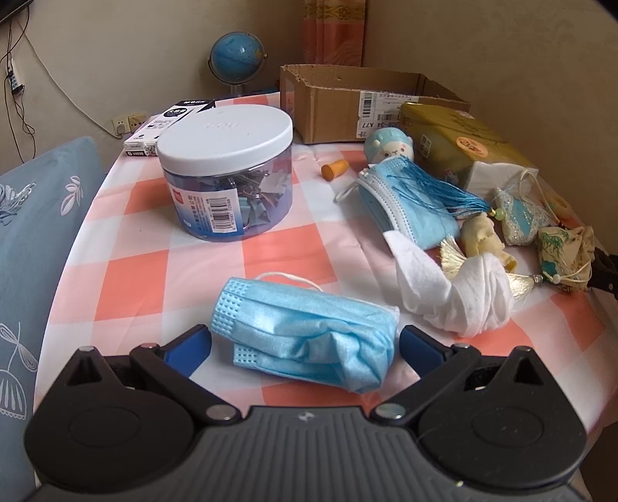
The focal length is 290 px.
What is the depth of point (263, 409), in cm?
6.2
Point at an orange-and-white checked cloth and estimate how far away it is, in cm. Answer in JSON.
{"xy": [281, 251], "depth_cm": 19.8}
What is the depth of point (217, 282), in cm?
18.0
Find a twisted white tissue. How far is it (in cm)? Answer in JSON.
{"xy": [455, 294], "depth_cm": 13.9}
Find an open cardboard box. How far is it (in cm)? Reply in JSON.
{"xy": [348, 104], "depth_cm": 27.1}
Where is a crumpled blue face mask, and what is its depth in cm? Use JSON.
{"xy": [305, 332], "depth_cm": 12.2}
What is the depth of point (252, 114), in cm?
19.6
